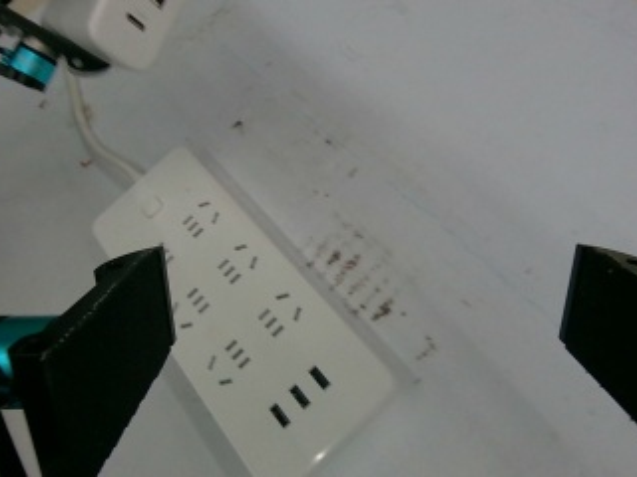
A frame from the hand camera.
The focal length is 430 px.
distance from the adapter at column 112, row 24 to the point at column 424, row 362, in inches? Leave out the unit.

8.5

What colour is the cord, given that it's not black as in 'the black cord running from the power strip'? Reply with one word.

White

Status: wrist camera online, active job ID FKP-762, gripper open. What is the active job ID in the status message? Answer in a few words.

FKP-762

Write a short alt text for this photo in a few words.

White power strip on a stained pale surface

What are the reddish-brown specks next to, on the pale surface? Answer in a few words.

The white power strip

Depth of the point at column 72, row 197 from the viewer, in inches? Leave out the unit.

13.7

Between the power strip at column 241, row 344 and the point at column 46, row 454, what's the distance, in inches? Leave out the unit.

7.1

